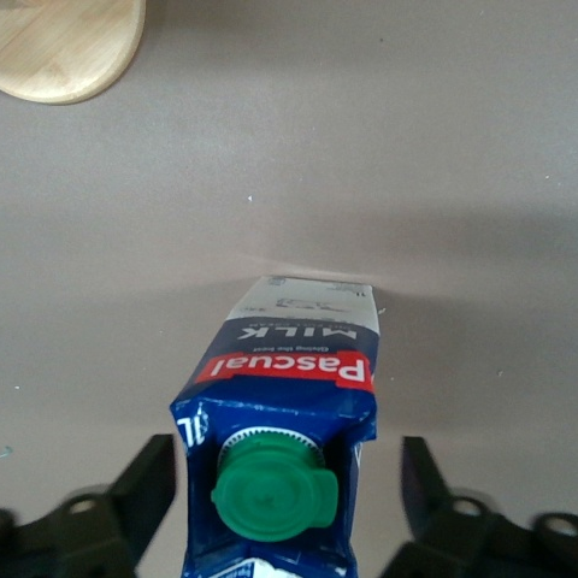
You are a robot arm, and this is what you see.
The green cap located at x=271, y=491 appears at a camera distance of 13.0 centimeters.
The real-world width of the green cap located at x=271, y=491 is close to 3.5 centimeters.
